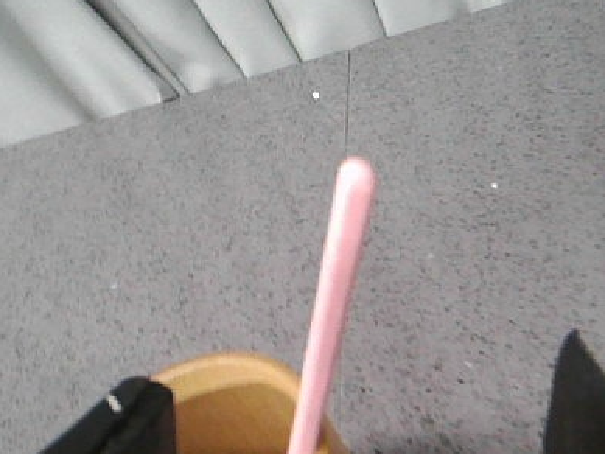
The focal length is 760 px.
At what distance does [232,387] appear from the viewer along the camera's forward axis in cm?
23.9

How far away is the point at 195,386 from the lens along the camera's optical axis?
0.240 meters

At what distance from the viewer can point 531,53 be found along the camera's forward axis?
0.502 meters

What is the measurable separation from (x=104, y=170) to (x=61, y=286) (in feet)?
0.383

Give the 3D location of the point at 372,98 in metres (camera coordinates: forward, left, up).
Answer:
(0.533, -0.049, 0.090)

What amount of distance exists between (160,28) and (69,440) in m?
0.523

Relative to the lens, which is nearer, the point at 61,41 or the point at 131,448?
the point at 131,448

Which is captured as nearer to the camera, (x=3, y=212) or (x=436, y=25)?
(x=436, y=25)

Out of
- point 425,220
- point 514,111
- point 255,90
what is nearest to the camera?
point 425,220

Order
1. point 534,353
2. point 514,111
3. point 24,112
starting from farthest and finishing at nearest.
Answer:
point 24,112 > point 514,111 > point 534,353

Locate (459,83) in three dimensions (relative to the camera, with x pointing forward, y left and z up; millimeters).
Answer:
(509, -106, 97)

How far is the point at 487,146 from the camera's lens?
45.6 cm

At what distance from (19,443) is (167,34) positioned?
309mm

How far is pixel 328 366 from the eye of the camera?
182mm

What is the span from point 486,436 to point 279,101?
1.051ft

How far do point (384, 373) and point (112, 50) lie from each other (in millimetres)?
354

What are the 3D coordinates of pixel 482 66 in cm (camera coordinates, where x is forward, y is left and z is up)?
(51.2, -12.2, 10.9)

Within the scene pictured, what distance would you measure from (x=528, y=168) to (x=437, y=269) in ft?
0.274

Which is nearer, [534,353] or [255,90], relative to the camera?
[534,353]

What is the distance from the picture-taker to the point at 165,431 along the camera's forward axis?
0.111 m

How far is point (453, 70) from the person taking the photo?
522mm

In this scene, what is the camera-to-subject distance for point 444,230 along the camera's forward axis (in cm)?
42.1

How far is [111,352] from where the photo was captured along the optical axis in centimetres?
45.3
